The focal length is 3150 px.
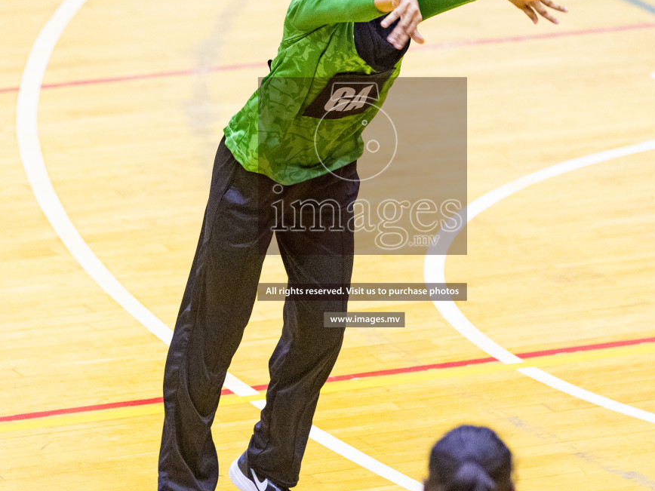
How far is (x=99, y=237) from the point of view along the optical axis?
1552cm

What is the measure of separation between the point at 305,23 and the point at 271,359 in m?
1.78

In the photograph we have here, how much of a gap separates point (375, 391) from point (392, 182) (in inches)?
155

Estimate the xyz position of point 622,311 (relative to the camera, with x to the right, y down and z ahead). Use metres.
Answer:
(1.33, 0.30, 14.22)

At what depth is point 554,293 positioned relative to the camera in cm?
1460

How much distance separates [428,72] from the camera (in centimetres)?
1970

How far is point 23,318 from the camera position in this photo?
45.9ft

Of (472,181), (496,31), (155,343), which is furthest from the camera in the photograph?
(496,31)

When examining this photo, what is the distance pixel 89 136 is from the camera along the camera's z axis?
58.4 ft

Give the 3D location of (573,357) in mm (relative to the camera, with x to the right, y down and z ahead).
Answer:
(1050, 477, 13450)

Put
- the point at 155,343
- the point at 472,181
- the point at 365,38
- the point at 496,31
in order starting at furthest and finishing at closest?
the point at 496,31 > the point at 472,181 > the point at 155,343 > the point at 365,38

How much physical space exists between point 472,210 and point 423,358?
286cm

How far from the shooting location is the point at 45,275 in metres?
14.8

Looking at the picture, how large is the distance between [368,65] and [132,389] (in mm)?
3587

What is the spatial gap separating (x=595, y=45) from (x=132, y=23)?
3.13 metres

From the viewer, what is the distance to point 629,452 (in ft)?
39.1

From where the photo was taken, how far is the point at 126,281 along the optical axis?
1466 cm

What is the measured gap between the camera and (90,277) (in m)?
14.7

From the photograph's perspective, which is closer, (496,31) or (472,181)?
(472,181)

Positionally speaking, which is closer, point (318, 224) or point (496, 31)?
point (318, 224)

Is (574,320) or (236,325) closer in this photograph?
(236,325)

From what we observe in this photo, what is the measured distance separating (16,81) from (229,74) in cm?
135

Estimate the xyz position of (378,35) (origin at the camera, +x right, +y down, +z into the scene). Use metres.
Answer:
(0.15, -0.64, 9.49)
